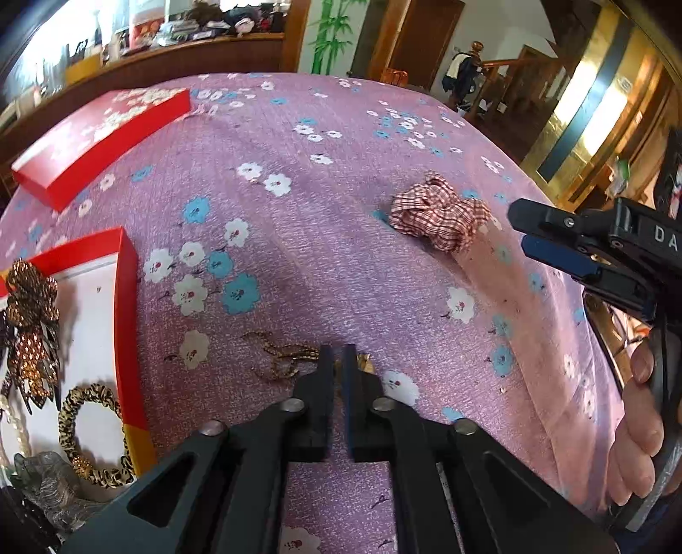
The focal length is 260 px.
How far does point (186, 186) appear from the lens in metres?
0.182

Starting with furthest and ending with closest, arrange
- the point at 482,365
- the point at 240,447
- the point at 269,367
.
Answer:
the point at 482,365 → the point at 269,367 → the point at 240,447

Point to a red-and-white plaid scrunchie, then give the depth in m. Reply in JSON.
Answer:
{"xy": [439, 217], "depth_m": 0.180}

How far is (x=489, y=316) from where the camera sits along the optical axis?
0.174 m

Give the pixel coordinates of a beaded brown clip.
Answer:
[32, 324]

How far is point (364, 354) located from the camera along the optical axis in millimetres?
141

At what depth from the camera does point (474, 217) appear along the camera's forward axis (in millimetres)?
190

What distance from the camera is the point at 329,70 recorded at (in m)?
0.641

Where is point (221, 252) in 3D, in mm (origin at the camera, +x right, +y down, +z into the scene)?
(-76, -22, 157)

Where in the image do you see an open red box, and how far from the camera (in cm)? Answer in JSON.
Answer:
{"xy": [128, 307], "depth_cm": 11.0}

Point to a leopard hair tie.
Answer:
(94, 431)

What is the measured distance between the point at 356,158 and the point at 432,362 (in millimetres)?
208

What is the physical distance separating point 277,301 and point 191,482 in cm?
11.2

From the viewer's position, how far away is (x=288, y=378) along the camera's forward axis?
0.412ft

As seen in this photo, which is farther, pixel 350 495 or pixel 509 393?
pixel 509 393

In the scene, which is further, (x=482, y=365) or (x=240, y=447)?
(x=482, y=365)

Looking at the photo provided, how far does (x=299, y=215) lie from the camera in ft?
0.614

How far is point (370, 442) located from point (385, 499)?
71 mm

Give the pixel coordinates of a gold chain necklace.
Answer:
[281,358]

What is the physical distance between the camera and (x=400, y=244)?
190mm

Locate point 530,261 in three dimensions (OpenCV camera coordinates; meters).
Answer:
(0.207, -0.026, 0.227)

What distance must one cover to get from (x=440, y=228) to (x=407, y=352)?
0.093 meters
